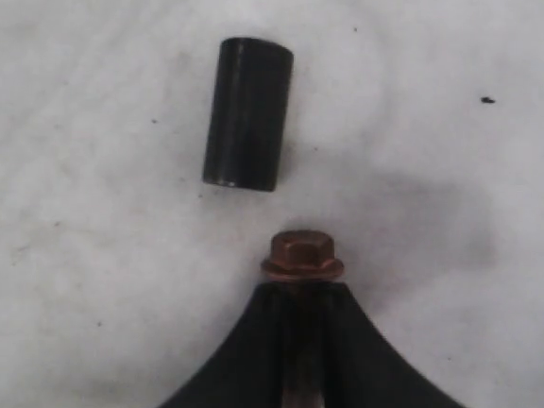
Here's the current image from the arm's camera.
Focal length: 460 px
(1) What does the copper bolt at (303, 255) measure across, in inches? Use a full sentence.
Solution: To fit around the copper bolt at (303, 255), the fingers should spread 0.6 in.
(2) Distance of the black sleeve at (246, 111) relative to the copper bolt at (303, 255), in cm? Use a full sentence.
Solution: The segment joining the copper bolt at (303, 255) and the black sleeve at (246, 111) has a length of 3.6 cm.
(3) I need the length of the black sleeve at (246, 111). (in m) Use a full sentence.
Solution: Tip to tip, the black sleeve at (246, 111) measures about 0.034 m.
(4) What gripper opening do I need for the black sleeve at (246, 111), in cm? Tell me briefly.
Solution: Edge to edge, the black sleeve at (246, 111) spans 1.7 cm.
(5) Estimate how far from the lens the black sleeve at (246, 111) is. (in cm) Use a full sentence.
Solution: Measured from the camera, the black sleeve at (246, 111) is 10.5 cm away.
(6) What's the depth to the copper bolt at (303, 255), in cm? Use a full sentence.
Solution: From the lens, the copper bolt at (303, 255) is about 11.1 cm away.
